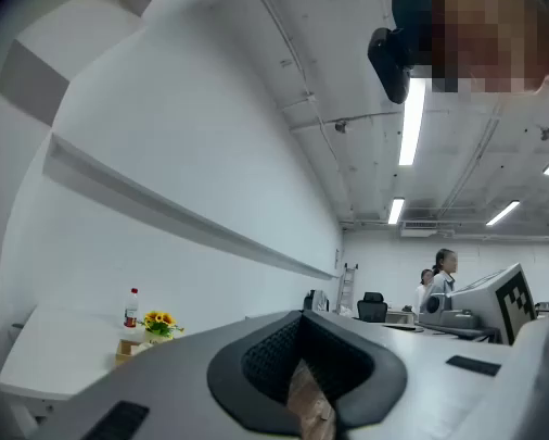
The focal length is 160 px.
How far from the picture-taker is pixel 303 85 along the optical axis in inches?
59.53

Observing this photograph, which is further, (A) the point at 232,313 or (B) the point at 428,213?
(B) the point at 428,213

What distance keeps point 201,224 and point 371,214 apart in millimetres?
3997

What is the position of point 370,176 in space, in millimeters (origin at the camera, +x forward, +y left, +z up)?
(2660, -1738, 835)

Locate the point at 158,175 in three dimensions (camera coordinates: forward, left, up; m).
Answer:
(0.787, 0.609, 0.236)

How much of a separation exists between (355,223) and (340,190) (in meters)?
1.542

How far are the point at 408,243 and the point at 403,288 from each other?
1254mm

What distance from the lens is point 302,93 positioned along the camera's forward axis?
63.38 inches

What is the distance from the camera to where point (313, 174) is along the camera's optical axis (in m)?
2.692

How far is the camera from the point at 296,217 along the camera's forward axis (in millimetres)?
2100

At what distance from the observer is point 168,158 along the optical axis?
0.829 meters

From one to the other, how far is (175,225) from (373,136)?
2543 mm

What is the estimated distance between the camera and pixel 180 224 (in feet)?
3.428

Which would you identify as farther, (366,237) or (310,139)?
(366,237)

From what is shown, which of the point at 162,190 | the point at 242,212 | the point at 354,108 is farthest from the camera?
the point at 354,108

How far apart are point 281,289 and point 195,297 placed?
119.0 cm

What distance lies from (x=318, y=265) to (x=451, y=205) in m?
3.397

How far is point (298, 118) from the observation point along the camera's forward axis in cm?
191.8

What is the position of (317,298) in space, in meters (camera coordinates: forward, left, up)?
(2.583, -0.718, -1.364)

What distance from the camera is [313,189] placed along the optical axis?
2665 mm

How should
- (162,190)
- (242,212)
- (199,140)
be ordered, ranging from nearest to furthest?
1. (162,190)
2. (199,140)
3. (242,212)

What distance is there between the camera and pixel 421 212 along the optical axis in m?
3.154

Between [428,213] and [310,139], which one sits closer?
[310,139]
